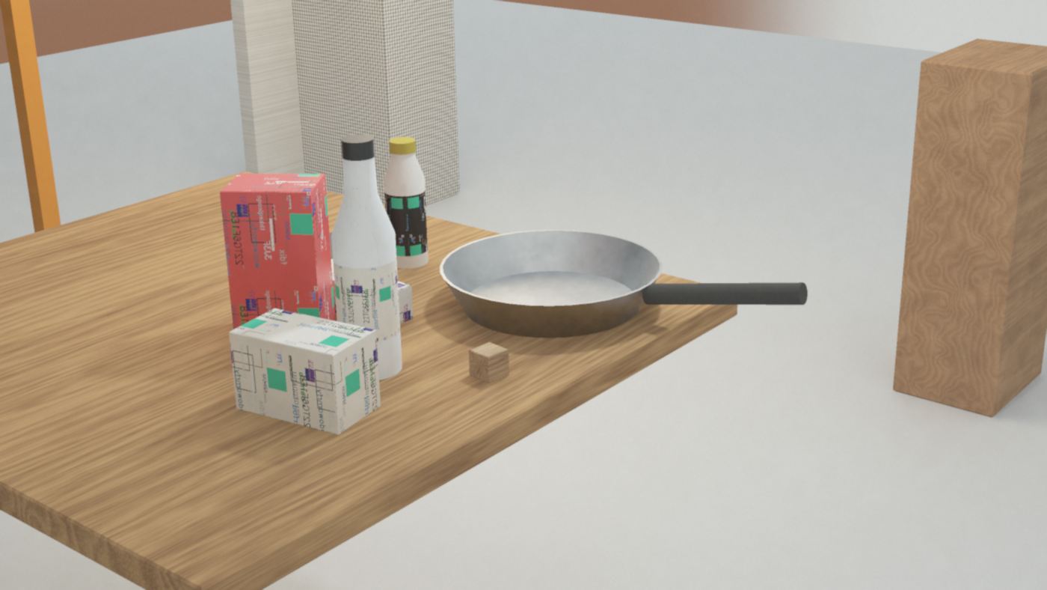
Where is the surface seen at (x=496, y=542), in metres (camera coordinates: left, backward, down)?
(0.043, -2.221, 0.393)

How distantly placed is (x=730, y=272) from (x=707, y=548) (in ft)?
4.161

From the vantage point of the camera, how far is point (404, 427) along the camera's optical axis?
124.5cm

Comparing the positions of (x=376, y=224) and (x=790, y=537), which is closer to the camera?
(x=376, y=224)

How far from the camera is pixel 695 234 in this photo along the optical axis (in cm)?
362.6

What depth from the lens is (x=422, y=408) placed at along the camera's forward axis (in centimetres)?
128.1

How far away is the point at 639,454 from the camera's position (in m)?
2.493

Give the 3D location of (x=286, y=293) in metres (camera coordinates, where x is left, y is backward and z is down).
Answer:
(0.239, -1.407, -0.002)

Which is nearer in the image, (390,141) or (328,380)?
(328,380)

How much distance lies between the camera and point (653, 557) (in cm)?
217.2

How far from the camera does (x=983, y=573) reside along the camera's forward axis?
6.931 feet

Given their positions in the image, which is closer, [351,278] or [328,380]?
[328,380]

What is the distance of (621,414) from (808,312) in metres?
0.672

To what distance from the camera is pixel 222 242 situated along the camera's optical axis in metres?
1.735

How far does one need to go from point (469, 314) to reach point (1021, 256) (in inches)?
56.40

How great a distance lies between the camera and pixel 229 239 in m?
1.391

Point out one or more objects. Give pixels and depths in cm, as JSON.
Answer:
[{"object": "pan", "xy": [578, 280], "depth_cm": 157.6}, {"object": "block", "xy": [488, 362], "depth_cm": 132.2}]

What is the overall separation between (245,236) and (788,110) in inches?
146.68
